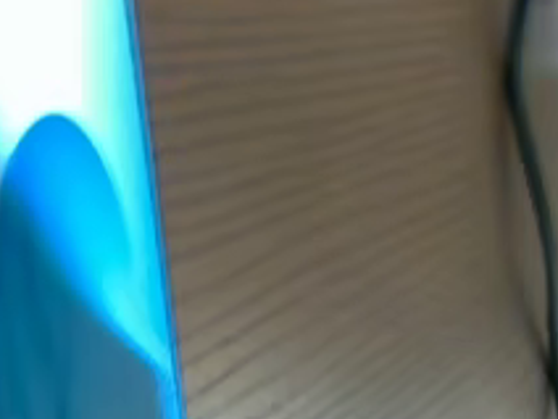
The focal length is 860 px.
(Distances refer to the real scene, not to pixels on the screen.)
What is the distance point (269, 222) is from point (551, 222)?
0.18m

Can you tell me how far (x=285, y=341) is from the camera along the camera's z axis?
6.10 inches

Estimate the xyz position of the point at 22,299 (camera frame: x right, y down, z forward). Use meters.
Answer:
(-0.026, 0.009, 0.085)

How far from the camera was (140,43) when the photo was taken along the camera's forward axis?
0.12 m

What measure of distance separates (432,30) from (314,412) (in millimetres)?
96

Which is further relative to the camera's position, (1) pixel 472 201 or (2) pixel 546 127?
(2) pixel 546 127

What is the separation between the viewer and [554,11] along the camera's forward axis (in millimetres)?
306

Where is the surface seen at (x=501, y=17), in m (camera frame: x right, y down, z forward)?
(0.060, -0.053, 0.257)

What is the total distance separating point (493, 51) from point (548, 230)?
77 millimetres

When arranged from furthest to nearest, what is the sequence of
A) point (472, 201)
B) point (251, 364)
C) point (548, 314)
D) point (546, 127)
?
point (548, 314), point (546, 127), point (472, 201), point (251, 364)

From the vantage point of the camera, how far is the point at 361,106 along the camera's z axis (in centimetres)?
17.9

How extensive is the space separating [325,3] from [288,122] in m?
0.03

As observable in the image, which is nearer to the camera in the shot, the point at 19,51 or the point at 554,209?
the point at 19,51

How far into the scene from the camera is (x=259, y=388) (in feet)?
0.48

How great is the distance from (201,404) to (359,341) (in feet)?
0.20

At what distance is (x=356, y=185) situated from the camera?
178mm

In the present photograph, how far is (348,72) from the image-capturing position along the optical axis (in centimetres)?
17.4

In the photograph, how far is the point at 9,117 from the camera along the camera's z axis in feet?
0.28

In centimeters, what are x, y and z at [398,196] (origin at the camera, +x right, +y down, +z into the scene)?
(2.6, -0.2, 19.8)

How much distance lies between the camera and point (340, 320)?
17.5 cm

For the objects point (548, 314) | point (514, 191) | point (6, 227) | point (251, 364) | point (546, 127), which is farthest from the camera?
point (548, 314)

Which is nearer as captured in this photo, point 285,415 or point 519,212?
point 285,415

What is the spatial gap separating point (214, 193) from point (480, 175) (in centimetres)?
13.3
